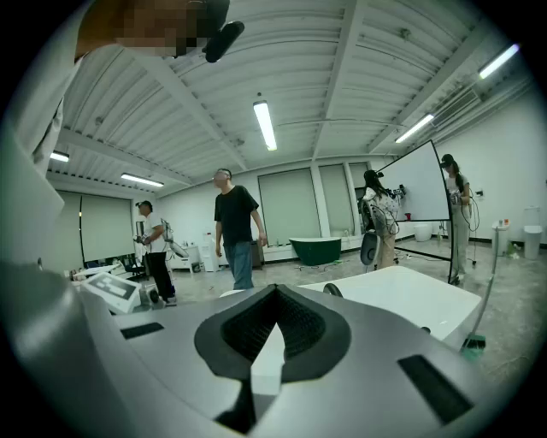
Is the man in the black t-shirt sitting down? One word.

No

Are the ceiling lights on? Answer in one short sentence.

Yes, the ceiling lights are on.

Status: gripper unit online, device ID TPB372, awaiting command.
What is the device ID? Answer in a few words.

TPB372

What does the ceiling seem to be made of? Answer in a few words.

Corrugated metal panels

distance camera the green tub at 319,250

4.87m

